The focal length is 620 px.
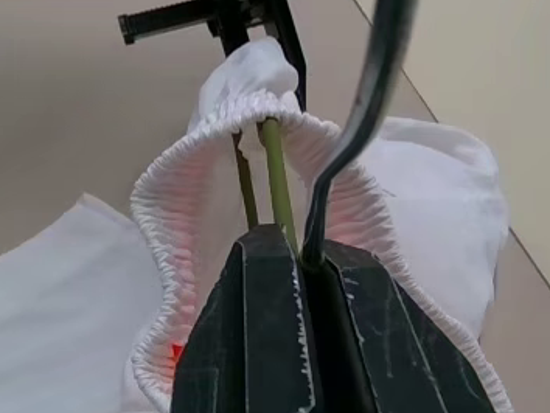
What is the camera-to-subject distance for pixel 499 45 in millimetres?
532

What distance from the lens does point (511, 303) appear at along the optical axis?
32.6 centimetres

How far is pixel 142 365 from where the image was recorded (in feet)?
0.461

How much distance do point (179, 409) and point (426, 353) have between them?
0.087 ft

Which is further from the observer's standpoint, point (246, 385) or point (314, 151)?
point (314, 151)

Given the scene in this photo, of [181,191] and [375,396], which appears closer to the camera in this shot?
[375,396]

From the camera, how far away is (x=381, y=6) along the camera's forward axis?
6.7 centimetres

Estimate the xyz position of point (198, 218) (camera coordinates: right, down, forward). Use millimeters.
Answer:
(-18, 2, 144)

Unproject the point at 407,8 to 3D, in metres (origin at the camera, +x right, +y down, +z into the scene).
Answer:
(0.014, -0.022, 0.067)

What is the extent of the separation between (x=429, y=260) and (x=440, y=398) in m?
0.223

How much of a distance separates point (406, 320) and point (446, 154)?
298mm

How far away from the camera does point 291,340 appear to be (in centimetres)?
6.5

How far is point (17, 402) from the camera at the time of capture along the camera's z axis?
236 millimetres

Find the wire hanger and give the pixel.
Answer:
[379, 58]

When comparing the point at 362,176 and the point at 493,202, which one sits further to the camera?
the point at 493,202

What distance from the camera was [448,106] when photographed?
448mm

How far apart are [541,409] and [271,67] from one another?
0.226 m

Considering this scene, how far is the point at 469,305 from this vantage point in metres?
0.280
